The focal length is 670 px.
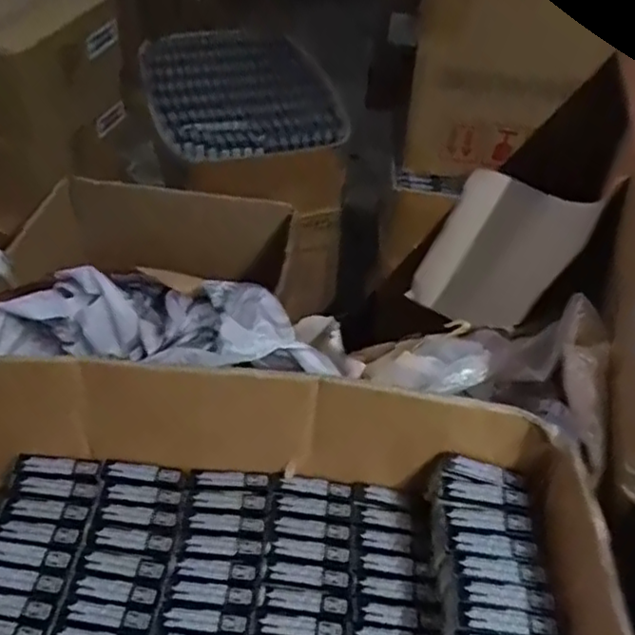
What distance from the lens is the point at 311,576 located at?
53.1 centimetres

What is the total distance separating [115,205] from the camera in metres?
1.111

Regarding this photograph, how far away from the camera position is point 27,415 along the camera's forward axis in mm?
559

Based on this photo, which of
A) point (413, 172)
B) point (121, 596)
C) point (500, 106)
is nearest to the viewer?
point (121, 596)

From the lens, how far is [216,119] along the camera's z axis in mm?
1228

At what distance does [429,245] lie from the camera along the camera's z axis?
3.754 feet

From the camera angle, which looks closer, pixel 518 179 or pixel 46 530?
pixel 46 530

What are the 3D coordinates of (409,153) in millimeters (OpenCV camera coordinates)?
(157, -280, 1142)

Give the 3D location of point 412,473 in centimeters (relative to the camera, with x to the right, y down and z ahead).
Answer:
(8.2, 13.6, 58.0)

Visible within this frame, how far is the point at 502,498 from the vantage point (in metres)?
0.525

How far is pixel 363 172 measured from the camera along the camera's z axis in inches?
93.20

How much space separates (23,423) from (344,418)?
0.890ft

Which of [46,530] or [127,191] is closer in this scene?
[46,530]

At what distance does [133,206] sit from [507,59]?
0.631m

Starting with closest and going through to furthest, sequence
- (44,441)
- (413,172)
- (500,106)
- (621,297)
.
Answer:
(44,441) < (621,297) < (500,106) < (413,172)

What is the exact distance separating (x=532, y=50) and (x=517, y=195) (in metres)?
0.211

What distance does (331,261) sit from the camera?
4.687 ft

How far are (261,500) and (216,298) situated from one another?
0.244 metres

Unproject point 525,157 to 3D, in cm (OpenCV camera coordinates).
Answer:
(33.3, -25.7, 107.1)

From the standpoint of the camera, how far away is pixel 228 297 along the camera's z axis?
2.408ft

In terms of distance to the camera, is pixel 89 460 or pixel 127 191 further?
pixel 127 191

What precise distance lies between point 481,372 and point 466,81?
505mm

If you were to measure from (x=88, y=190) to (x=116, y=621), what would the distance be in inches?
28.59
